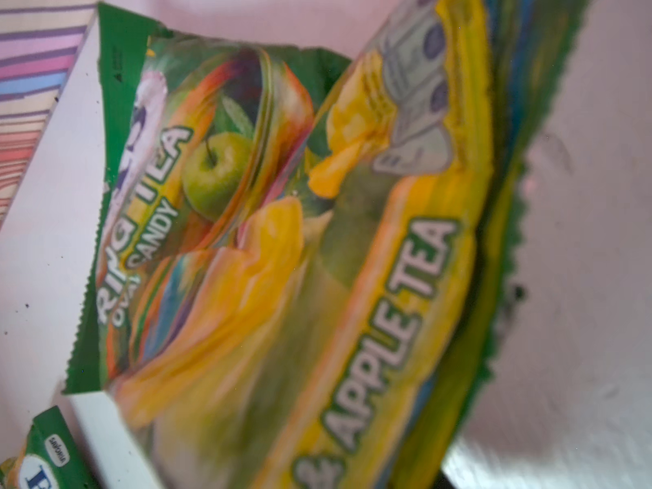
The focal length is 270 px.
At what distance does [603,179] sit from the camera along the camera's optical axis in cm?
6.5

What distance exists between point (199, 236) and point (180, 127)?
32mm

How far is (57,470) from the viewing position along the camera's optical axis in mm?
207

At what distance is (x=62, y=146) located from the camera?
0.582 feet

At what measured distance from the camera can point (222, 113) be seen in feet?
0.265

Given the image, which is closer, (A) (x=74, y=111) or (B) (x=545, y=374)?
(B) (x=545, y=374)

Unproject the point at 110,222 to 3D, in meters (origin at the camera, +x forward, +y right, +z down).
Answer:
(0.093, -0.076, -0.007)

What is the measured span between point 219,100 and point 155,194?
0.114 feet

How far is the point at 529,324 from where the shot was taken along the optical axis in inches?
2.96

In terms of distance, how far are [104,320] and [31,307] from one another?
0.827 feet

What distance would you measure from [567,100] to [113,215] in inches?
5.29

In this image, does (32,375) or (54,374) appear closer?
(54,374)

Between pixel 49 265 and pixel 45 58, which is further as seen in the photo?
pixel 49 265

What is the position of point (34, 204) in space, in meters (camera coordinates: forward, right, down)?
(0.212, -0.236, -0.030)

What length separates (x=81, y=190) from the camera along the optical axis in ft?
0.569

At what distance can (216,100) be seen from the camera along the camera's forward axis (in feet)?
0.266

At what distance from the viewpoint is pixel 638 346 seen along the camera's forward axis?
0.066 metres
